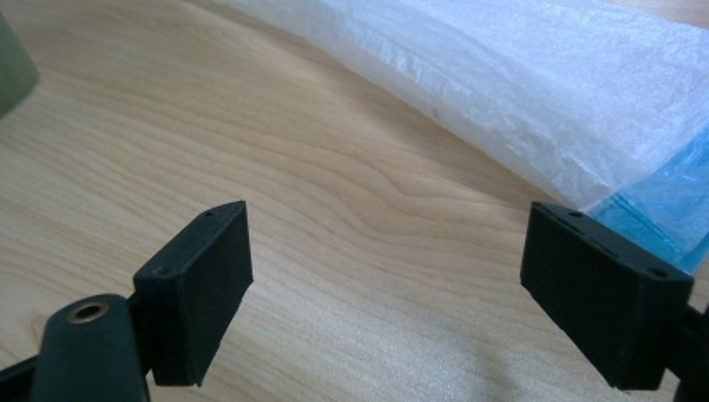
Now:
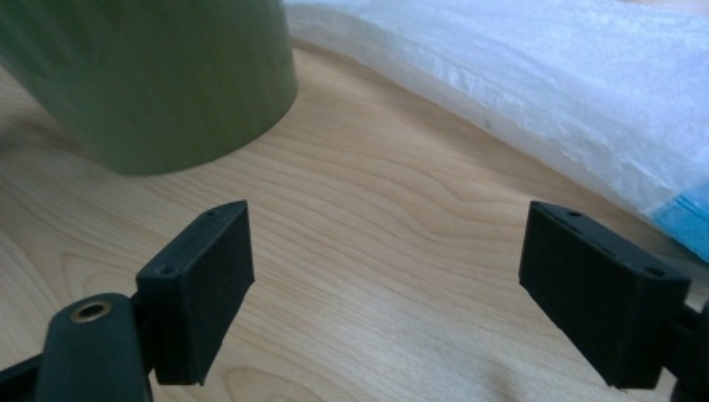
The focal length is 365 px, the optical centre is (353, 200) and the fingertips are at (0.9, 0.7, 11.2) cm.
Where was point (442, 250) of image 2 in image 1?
[381, 248]
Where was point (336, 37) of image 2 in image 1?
[286, 14]
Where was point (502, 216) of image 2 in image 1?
[445, 212]
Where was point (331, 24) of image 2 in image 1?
out of view
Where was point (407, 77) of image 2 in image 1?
[356, 61]
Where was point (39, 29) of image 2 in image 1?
out of view
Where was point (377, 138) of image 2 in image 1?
[322, 125]
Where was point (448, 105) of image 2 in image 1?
[397, 92]
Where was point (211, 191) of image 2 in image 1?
[135, 180]
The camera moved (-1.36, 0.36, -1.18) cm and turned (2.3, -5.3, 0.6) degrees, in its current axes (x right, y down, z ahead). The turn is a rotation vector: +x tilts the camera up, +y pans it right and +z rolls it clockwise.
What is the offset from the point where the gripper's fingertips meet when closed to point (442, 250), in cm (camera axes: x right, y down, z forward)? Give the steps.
Same point in image 1: (381, 248)
Lens distortion: small
With the camera's turn undone = (381, 248) rotated by (-2.3, 5.3, -0.6) degrees = (416, 263)
Disparity in x = 416 - 442 = -26 px
Pixels from centre = 416 - 353 = 63 px
Depth = (focal length * move right - pixels from centre * move ahead) / disparity = (365 * (-1.36) - 63 * (-1.18)) / (-26) = (-496.4 - (-74.34)) / (-26) = -422.06 / (-26) = 16.2 cm
Right of the camera = (x - centre x) * depth / focal length = (442 - 353) * 16.2 / 365 = 4.0 cm
Down from the camera = (y - centre y) * depth / focal length = (250 - 200) * 16.2 / 365 = 2.2 cm
Offset = (right, down, depth) - fingertips = (4.0, 2.2, 16.2) - (0.9, 0.7, 11.2) = (3.1, 1.5, 5.0) cm
Is that point where the fingertips would close? no
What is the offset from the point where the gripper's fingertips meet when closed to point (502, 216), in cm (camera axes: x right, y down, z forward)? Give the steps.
Same point in image 1: (445, 212)
Lens distortion: small
With the camera's turn undone = (445, 212) rotated by (-2.3, 5.3, -0.6) degrees = (482, 226)
Disparity in x = 482 - 502 = -20 px
Pixels from centre = 482 - 353 = 129 px
Depth = (focal length * move right - pixels from centre * move ahead) / disparity = (365 * (-1.36) - 129 * (-1.18)) / (-20) = (-496.4 - (-152.22)) / (-20) = -344.18 / (-20) = 17.2 cm
Right of the camera = (x - centre x) * depth / focal length = (502 - 353) * 17.2 / 365 = 7.0 cm
Down from the camera = (y - centre y) * depth / focal length = (216 - 200) * 17.2 / 365 = 0.8 cm
Offset = (right, down, depth) - fingertips = (7.0, 0.8, 17.2) - (0.9, 0.7, 11.2) = (6.1, 0.1, 6.0) cm
Is that point where the fingertips would close? no
